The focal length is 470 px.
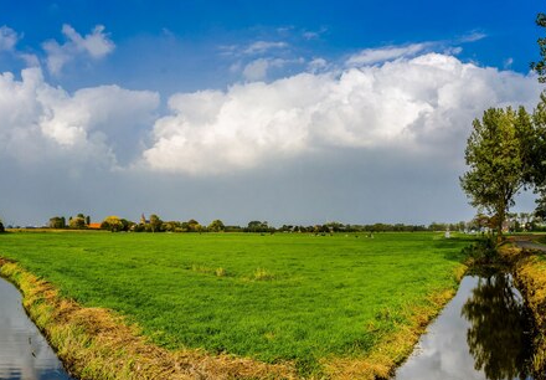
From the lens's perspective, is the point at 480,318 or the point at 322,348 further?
the point at 480,318

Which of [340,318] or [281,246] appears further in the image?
[281,246]

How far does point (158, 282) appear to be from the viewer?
3025 centimetres

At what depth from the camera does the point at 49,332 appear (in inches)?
826

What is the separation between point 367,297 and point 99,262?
29225 millimetres

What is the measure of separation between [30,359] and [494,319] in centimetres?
2345

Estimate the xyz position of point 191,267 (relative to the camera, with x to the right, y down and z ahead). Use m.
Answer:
(-7.26, 6.96, 41.01)

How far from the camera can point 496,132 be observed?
66469 mm

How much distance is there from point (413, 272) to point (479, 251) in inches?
998

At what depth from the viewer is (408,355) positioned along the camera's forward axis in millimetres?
18368

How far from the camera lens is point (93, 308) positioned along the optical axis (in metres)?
21.2

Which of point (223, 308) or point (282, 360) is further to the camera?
point (223, 308)

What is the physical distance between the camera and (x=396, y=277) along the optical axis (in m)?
33.9

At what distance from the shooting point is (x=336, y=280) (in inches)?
1303

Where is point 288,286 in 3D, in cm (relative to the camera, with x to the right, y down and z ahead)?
(100, 627, 2980)

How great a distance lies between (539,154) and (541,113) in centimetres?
1108

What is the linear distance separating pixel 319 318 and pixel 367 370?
5.41m

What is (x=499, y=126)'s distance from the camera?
6504 cm

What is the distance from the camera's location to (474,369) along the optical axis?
57.6ft

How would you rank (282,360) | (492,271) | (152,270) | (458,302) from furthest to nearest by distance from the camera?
(492,271)
(152,270)
(458,302)
(282,360)

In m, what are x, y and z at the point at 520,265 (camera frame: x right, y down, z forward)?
(22.49, 6.89, 42.28)

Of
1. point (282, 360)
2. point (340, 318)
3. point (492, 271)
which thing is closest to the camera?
point (282, 360)

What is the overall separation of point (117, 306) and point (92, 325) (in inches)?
129
